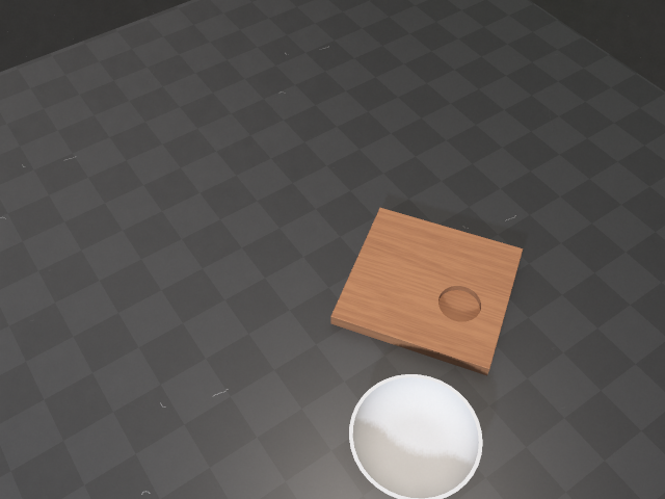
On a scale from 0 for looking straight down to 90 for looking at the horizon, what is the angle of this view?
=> 37°.
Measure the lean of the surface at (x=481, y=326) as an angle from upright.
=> 90°.
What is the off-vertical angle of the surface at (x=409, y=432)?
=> 90°.
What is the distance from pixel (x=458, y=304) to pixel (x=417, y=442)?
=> 6 inches.
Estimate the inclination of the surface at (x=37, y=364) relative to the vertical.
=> 90°.
